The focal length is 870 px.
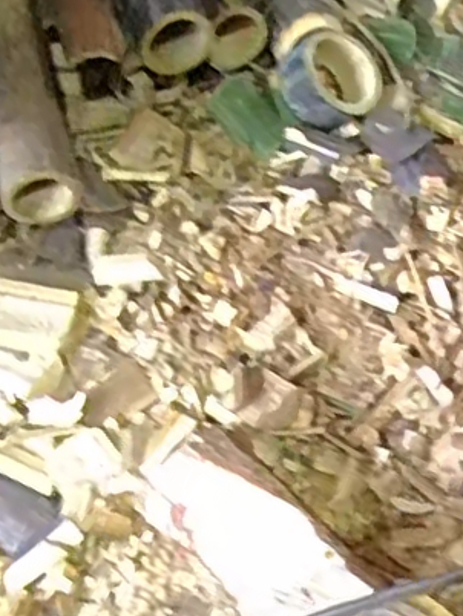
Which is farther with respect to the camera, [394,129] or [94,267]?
[394,129]

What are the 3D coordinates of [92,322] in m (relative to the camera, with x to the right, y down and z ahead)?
(-0.093, 0.010, 0.590)

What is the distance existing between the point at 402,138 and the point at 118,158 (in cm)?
21.9

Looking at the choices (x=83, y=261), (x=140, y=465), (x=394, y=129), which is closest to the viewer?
(x=140, y=465)

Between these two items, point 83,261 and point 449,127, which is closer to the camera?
point 83,261

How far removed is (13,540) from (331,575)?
186 millimetres

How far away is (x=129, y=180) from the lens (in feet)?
2.137

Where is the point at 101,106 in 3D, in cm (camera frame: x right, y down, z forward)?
(-10.2, -15.9, 68.5)

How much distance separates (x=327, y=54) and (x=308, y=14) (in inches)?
1.43

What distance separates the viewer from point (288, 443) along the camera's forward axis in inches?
21.31

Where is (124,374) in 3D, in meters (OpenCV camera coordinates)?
(-0.069, 0.043, 0.568)

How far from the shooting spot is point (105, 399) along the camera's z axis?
0.559m

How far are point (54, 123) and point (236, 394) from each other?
20.9 centimetres

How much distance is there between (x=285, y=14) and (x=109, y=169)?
0.200 metres

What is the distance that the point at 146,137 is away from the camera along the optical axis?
2.200 ft

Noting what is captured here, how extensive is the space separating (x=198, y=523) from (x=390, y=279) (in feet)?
0.780

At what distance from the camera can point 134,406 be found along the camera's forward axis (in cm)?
56.4

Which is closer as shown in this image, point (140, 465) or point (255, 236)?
point (140, 465)

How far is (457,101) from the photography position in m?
0.712

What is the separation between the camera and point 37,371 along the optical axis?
0.564 metres

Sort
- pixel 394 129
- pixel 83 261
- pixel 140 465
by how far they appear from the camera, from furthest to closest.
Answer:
pixel 394 129
pixel 83 261
pixel 140 465

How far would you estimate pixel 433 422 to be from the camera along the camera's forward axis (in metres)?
0.568

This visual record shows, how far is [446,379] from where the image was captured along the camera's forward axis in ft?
1.924
